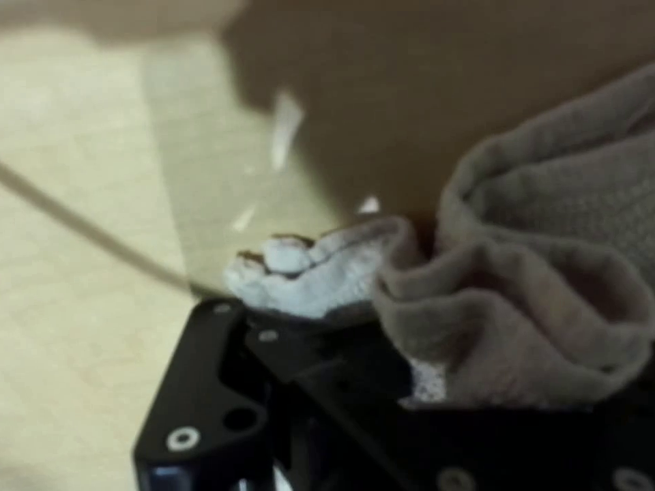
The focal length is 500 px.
Looking at this photo, what's the depth of point (430, 88), in inches? Just the number.
4.0
At what distance from the camera does point (599, 197) appear, in inches? Just the number.
4.2
Depth-wise, point (97, 126) or point (159, 322): which comes first?
point (97, 126)
